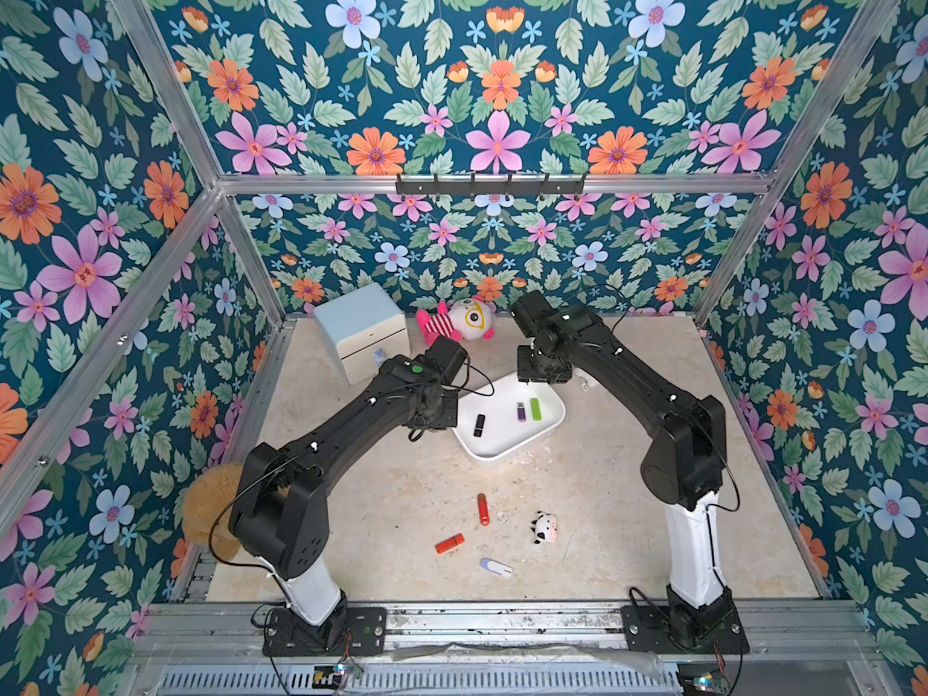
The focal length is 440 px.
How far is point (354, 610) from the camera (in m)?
0.771
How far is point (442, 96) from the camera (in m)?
0.829
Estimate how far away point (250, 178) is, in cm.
95.4
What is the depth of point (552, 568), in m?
0.823
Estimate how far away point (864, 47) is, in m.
0.747
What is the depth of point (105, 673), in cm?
69.1
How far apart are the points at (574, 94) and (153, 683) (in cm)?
125.1
